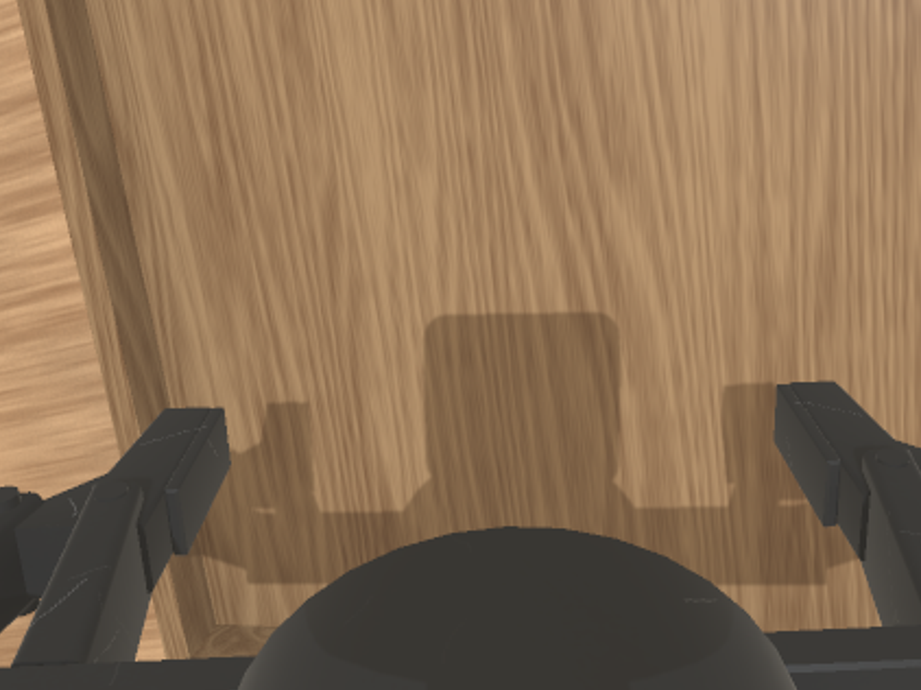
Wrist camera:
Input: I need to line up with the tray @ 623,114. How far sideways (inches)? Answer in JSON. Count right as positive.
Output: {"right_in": 1.0}
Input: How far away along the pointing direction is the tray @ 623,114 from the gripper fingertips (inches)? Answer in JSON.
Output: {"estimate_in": 2.1}
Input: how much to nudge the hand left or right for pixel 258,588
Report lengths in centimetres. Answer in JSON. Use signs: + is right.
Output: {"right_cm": -6.4}
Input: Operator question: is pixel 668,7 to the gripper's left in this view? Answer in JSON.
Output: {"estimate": false}
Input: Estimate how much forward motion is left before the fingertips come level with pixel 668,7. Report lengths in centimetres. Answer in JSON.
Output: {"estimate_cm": 5.1}
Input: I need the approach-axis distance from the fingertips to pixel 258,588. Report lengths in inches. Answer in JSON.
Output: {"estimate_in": 2.8}
